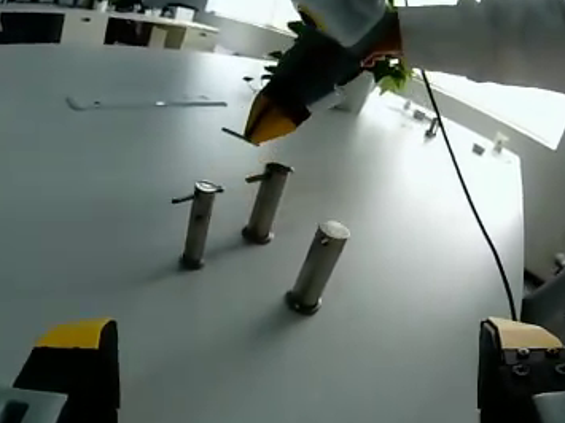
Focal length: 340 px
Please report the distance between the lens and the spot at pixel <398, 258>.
From the lens, the spot at pixel <398, 258> is about 32.3 centimetres away.
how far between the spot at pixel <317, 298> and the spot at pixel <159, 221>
Going straight from the spot at pixel <317, 298> to the spot at pixel <159, 221> covers 13.9 centimetres.
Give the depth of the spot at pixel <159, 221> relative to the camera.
The range from the camera to the spot at pixel <159, 221> is 26.3 centimetres.
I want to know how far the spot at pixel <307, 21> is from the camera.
The range from the camera to the spot at pixel <307, 21> is 25.5 centimetres.
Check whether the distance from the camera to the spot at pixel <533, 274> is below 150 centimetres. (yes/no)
No.
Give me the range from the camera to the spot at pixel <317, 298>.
The estimated depth of the spot at pixel <317, 298> from the camera is 22.4 centimetres.
